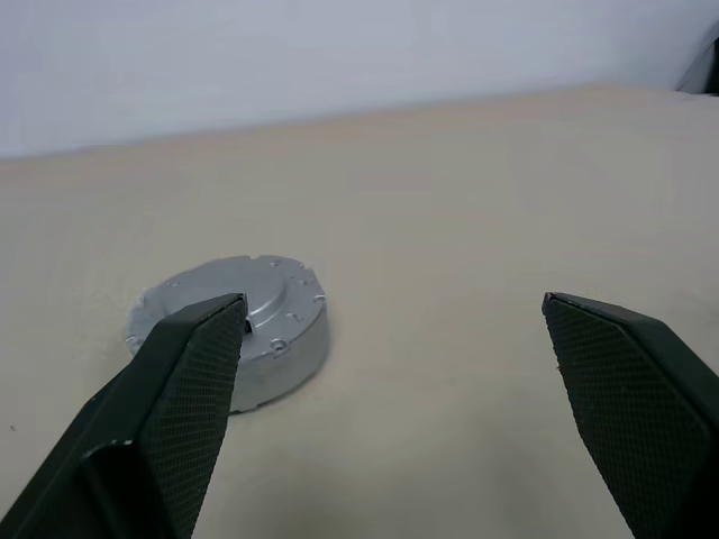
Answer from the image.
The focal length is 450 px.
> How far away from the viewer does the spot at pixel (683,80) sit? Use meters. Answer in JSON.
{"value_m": 0.925}
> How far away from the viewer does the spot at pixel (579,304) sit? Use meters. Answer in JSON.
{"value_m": 0.088}
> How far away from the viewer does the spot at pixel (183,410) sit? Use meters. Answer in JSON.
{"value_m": 0.066}
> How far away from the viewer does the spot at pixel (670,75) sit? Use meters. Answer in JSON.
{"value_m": 0.919}
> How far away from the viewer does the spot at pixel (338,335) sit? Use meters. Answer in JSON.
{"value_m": 0.223}
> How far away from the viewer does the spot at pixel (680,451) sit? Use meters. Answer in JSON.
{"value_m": 0.060}
